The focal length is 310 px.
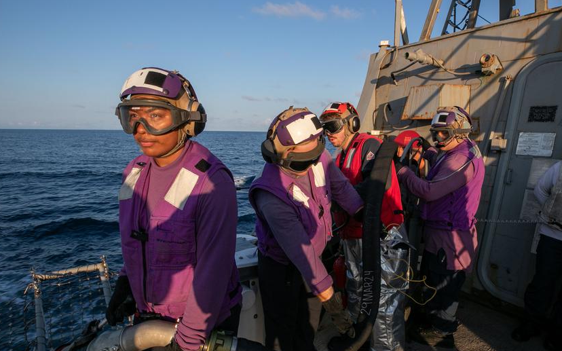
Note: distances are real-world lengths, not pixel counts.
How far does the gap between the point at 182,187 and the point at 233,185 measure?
268mm

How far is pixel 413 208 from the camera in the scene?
3353mm

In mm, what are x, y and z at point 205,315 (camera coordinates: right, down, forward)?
(-375, 700, 1571)

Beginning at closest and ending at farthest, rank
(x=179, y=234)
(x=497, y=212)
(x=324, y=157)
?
(x=179, y=234) → (x=324, y=157) → (x=497, y=212)

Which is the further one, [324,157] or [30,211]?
[30,211]

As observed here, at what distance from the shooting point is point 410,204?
3307 mm

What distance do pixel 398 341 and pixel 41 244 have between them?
42.2 ft

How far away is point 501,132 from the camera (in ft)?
11.7

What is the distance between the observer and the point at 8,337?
20.0 feet

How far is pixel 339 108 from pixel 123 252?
2303 millimetres

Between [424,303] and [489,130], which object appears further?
[489,130]

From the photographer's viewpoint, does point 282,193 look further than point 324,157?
No

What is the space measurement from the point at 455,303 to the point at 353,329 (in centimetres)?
131

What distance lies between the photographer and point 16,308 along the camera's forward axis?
274 inches

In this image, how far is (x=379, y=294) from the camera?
2256 millimetres

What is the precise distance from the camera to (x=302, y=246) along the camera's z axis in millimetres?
1955

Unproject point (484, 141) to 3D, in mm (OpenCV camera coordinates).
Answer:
(2500, -417, 3699)

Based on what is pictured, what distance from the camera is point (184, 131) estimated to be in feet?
5.73

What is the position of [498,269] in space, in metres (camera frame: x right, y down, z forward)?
(2.53, 1.09, 3.54)

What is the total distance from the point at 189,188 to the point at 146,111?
465 millimetres

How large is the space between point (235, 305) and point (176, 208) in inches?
31.1

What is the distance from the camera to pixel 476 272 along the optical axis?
12.1 ft

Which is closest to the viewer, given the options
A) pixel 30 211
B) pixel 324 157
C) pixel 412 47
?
pixel 324 157
